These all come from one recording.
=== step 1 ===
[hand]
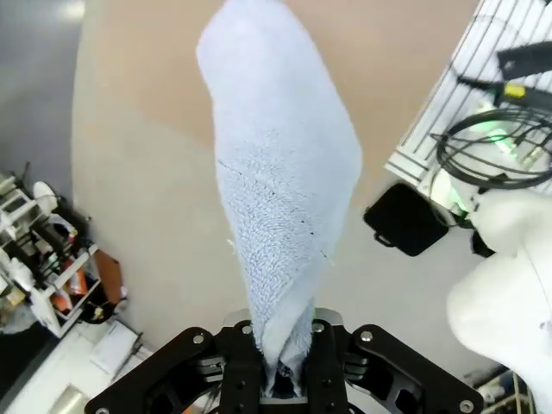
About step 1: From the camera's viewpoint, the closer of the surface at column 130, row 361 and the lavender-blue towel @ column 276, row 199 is the lavender-blue towel @ column 276, row 199.
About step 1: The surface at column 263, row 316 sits 11 cm from the camera.
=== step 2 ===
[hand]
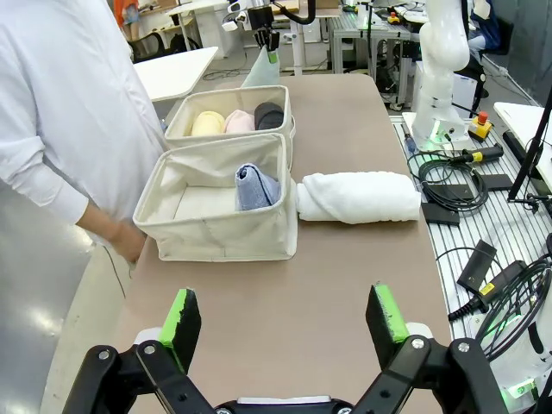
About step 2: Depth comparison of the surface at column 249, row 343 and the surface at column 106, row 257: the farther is the surface at column 106, row 257.
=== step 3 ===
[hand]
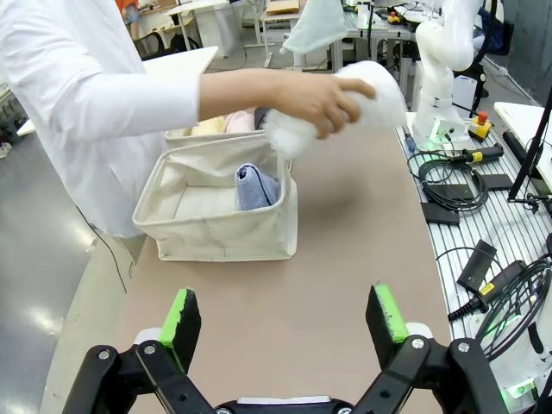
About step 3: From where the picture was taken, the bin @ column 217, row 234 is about 53 cm away.
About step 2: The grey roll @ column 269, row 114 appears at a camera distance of 76 cm.
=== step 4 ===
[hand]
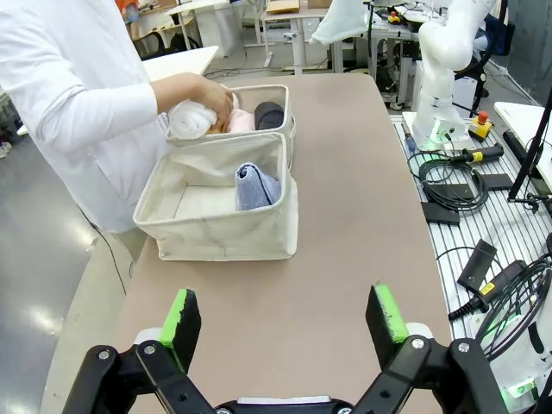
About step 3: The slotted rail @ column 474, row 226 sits 73 cm from the camera.
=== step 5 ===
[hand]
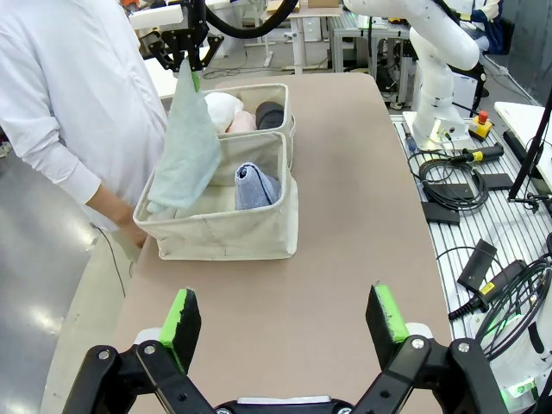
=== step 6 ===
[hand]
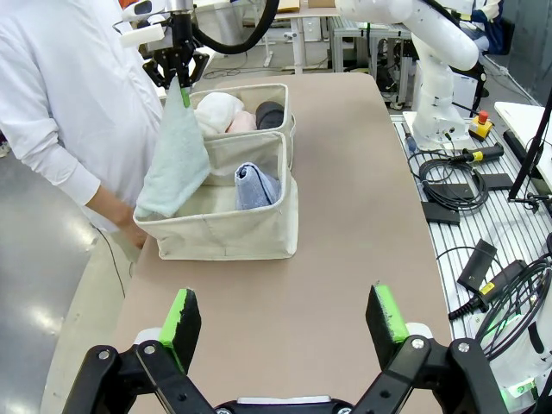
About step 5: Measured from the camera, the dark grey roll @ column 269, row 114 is 75 cm away.
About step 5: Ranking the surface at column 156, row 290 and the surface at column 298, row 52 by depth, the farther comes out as the surface at column 298, row 52.
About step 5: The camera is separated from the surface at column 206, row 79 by 365 cm.
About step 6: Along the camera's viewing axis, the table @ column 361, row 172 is 71 cm out.
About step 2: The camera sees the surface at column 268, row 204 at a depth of 52 cm.
